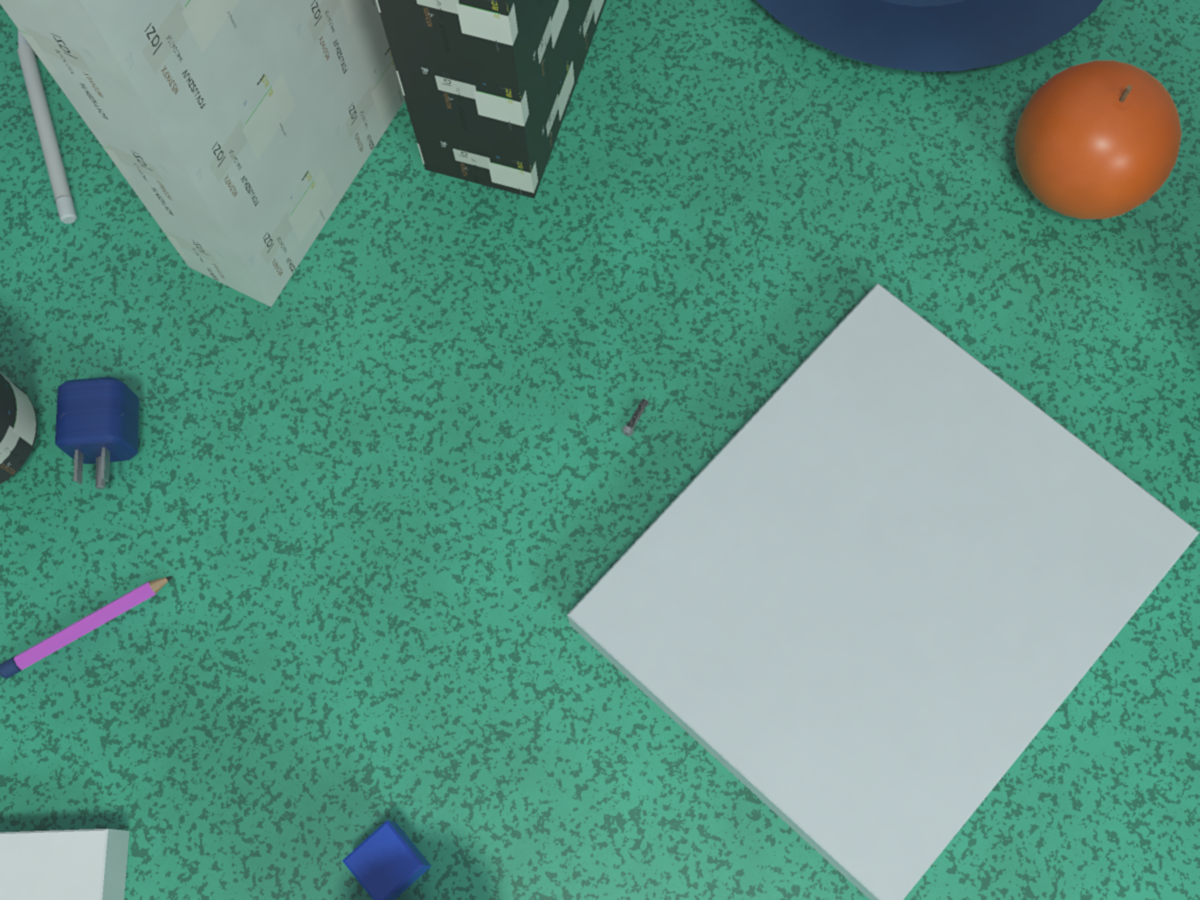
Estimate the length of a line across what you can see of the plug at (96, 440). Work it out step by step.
Physical size ≈ 5.3 cm
Endpoints: (95, 487), (98, 377)
Size in pixels = √((98 − 95)² + (487 − 377)²) = 110 px
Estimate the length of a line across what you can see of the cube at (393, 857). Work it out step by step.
Physical size ≈ 2.7 cm
Endpoints: (362, 885), (411, 841)
Size in pixels = √((411 − 362)² + (885 − 841)²) = 66 px
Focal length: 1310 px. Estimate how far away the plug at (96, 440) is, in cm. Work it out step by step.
Distance = focal length × physical size ÷ size in pixels = 1310 × 5.3 ÷ 110 = 63.1 cm
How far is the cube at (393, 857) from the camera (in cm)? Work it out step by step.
Distance = focal length × physical size ÷ size in pixels = 1310 × 2.7 ÷ 66 = 53.6 cm
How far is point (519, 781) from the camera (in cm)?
58.7
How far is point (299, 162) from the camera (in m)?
0.623
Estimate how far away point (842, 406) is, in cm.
61.3
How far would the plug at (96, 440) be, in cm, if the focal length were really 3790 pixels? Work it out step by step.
Distance = focal length × physical size ÷ size in pixels = 3790 × 5.3 ÷ 110 = 182.6 cm
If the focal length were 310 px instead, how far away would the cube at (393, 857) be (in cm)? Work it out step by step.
Distance = focal length × physical size ÷ size in pixels = 310 × 2.7 ÷ 66 = 12.7 cm
